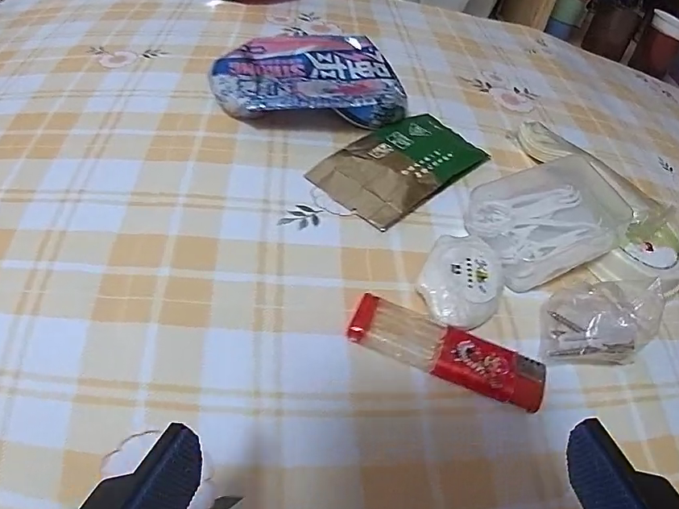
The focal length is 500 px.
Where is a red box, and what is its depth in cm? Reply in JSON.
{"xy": [445, 352], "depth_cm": 19.3}
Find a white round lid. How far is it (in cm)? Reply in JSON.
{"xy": [460, 279], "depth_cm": 21.1}
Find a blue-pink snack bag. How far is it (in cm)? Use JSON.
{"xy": [307, 77], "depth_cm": 28.5}
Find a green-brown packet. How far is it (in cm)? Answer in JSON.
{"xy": [396, 167], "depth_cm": 26.3}
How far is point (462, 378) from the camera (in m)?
0.191
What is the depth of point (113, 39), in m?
0.319
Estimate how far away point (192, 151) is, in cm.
24.8
